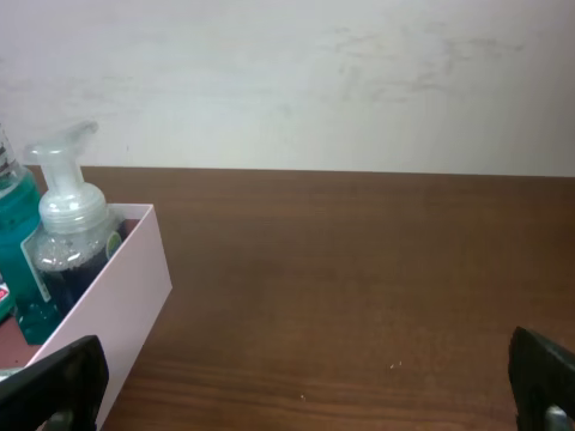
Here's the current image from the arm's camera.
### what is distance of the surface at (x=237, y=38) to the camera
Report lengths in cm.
Its depth is about 54.6 cm.

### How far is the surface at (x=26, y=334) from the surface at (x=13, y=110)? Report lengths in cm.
It comes to 48.9 cm.

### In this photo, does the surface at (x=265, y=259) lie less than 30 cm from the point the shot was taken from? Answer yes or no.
No.

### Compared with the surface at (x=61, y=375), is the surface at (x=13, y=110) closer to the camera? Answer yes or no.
No.

